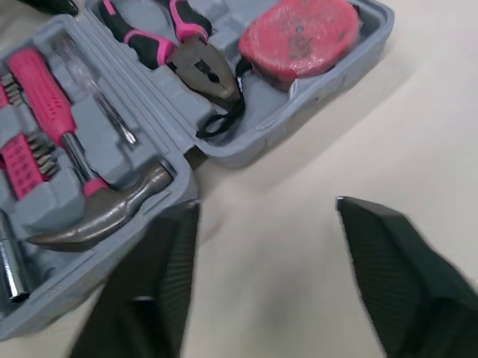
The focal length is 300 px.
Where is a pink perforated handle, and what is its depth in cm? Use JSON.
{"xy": [50, 106], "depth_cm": 18.0}
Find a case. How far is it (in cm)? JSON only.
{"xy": [163, 112], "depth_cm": 15.8}
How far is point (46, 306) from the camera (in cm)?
12.7
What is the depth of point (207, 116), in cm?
15.3
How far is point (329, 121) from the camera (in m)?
0.151
